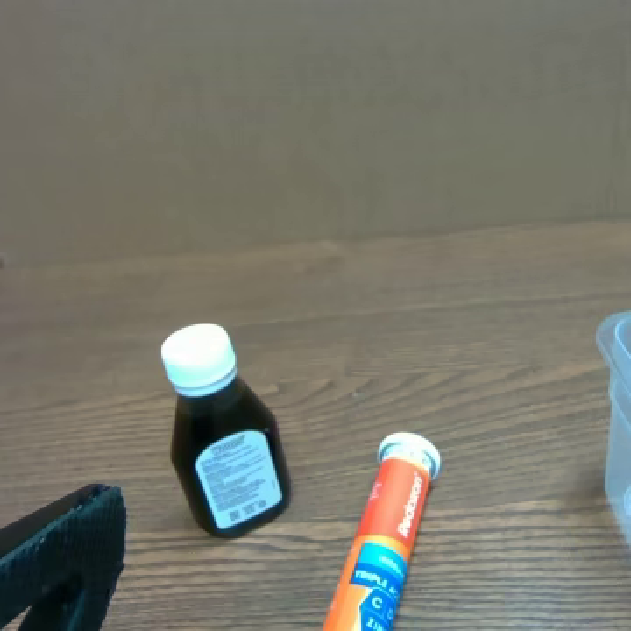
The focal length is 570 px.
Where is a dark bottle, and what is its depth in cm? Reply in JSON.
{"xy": [226, 449], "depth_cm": 26.7}
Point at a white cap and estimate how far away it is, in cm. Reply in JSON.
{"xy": [200, 358], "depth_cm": 25.1}
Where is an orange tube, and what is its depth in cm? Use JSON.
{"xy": [375, 572], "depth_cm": 24.0}
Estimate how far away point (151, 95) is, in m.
0.533
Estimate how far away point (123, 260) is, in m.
0.620
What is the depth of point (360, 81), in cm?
53.1
